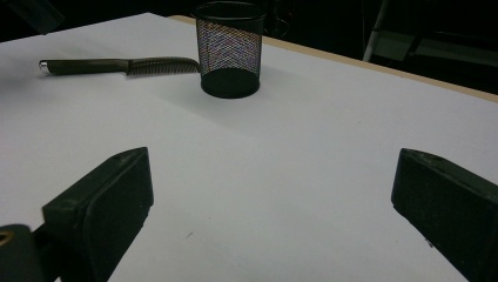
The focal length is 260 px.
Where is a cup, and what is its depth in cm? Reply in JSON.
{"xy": [229, 20], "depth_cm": 26.8}
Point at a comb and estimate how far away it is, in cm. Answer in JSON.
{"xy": [163, 65], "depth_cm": 38.2}
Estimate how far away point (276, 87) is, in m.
0.361
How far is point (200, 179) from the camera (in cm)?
22.6
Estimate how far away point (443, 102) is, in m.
0.343
